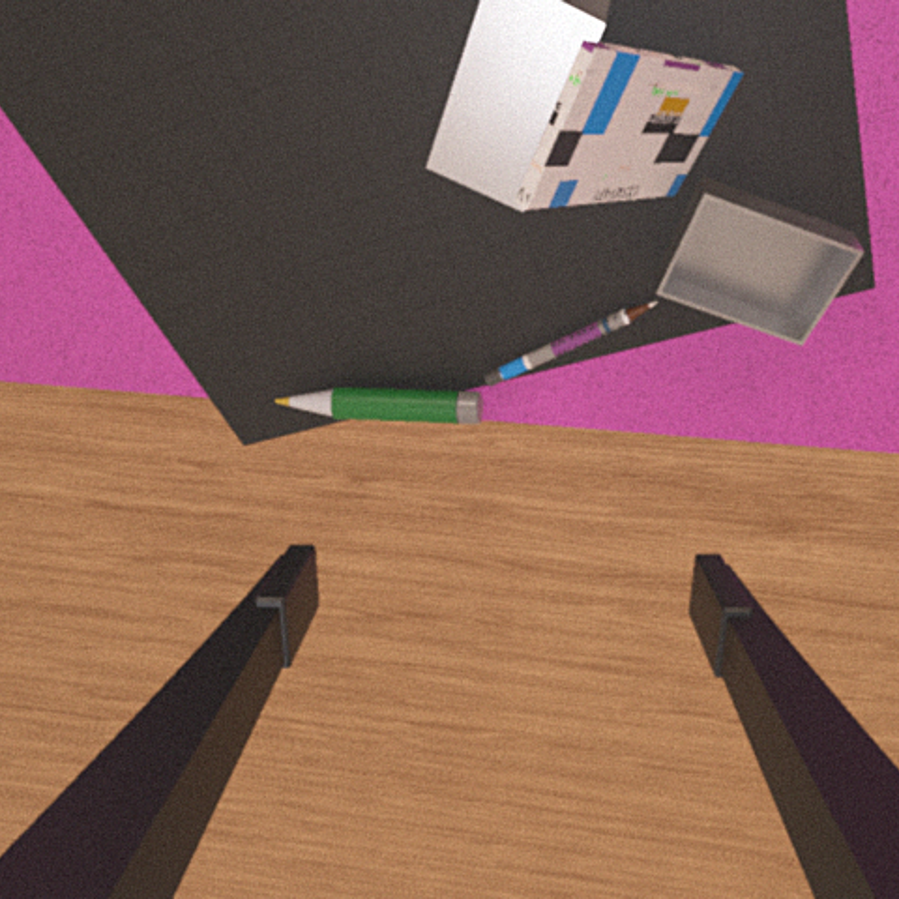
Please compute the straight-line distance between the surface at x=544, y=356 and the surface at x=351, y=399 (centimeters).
about 11.5 cm

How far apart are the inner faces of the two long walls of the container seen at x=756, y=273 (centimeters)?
about 4.7 cm

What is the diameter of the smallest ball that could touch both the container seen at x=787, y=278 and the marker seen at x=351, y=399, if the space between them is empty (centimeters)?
about 11.8 cm

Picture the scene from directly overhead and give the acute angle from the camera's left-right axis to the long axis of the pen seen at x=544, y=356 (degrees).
about 35 deg

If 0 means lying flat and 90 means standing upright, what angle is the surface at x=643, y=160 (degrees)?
about 55 deg

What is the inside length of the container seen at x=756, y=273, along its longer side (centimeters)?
about 7.2 cm

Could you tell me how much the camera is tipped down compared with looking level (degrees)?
about 50 deg

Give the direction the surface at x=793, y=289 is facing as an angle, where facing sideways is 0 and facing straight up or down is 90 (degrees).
about 90 deg

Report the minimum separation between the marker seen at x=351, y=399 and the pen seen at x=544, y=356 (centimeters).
about 0.8 cm

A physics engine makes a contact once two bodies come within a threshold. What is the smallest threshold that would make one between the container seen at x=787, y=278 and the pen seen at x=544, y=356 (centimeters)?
about 1.2 cm

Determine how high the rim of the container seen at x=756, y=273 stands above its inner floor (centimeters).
about 2.2 cm

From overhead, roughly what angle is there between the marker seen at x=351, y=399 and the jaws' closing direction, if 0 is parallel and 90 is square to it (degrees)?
about 4 deg

